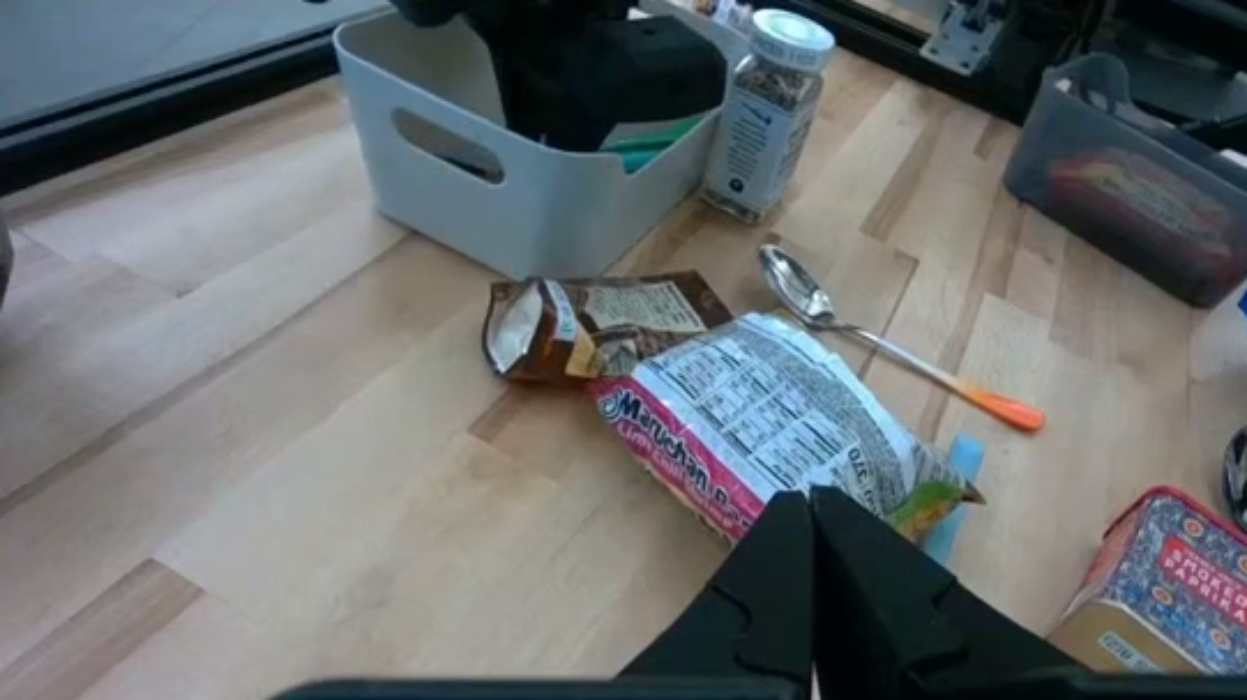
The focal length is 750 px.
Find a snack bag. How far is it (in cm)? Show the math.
Location: (745, 415)
Edge pixels: (710, 524), (852, 373)
Apparent size = √((852 − 710)² + (524 − 373)²) = 207 px
True size ≈ 7.7 cm
Depth = focal length × true size / apparent size = 750 × 7.7 / 207 = 27.9 cm
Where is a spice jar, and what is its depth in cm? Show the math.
Location: (777, 86)
Edge pixels: (735, 215), (798, 18)
Apparent size = √((798 − 735)² + (215 − 18)²) = 207 px
True size ≈ 11.0 cm
Depth = focal length × true size / apparent size = 750 × 11.0 / 207 = 39.9 cm
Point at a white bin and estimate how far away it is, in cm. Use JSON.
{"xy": [540, 210], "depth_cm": 31.6}
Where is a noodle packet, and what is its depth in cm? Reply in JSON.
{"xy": [572, 328], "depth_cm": 30.0}
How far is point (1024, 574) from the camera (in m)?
0.316
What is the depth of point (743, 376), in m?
0.279
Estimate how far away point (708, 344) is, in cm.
29.4
